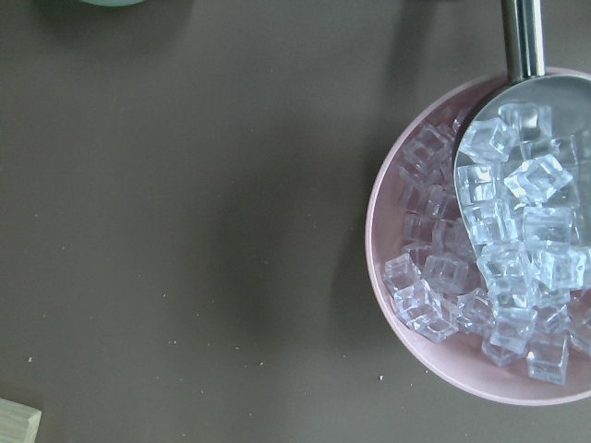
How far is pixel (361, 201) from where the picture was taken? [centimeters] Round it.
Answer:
35 cm.
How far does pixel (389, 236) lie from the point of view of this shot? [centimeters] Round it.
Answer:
31 cm.
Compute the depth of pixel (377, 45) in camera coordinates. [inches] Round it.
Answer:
14 in.
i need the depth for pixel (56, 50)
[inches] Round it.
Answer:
14 in.
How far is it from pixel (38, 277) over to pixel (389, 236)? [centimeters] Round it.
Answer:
29 cm.
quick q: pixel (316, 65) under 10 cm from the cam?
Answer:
No.
